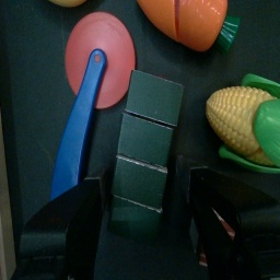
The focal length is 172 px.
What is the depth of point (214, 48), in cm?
14.0
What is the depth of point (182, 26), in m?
0.12
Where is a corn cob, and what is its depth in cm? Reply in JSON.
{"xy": [244, 118], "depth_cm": 11.0}
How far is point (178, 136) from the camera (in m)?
0.15
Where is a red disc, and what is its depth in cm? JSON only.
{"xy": [117, 57], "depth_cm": 13.6}
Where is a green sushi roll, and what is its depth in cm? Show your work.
Position in the image: (142, 142)
Opposite edges: (117, 152), (167, 161)
Size in pixels = sqrt((167 - 117)^2 + (161 - 152)^2) = 51 px
True size ≈ 3.4 cm
Distance = focal length * true size / size in pixels = 172 * 3.4 / 51 = 11.5 cm
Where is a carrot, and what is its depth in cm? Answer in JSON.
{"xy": [185, 20], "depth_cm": 11.5}
